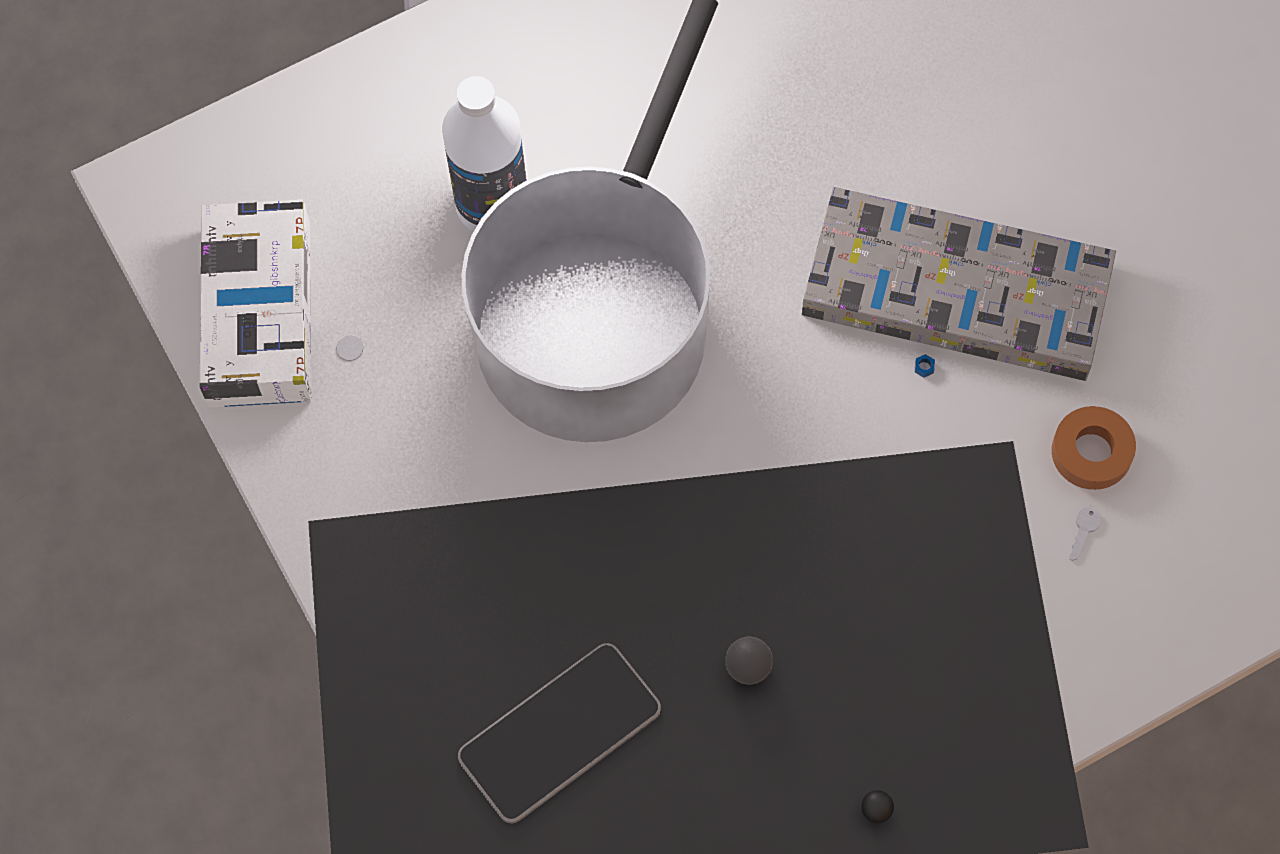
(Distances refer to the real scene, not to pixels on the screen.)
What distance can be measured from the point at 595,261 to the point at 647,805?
47.5cm

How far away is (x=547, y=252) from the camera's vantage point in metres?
2.163

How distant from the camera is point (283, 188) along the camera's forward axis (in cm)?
219.5

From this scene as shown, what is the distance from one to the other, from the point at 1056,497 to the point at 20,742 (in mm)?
1429

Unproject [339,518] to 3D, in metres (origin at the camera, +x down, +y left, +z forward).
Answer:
(0.075, 0.247, 2.076)

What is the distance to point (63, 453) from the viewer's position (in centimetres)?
310.8

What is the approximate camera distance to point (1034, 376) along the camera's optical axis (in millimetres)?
2115

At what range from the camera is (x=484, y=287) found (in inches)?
83.63

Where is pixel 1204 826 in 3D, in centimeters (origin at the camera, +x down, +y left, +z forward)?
(45.9, -64.9, 290.7)

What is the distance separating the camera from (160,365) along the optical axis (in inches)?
124.06

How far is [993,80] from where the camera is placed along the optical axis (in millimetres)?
2224

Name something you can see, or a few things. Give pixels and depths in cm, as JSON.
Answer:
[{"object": "box", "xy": [255, 304], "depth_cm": 210.3}]

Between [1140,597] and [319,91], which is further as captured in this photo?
[319,91]

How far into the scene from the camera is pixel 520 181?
83.49 inches

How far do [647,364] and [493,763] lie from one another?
365mm

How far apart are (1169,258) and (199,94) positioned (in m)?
1.564
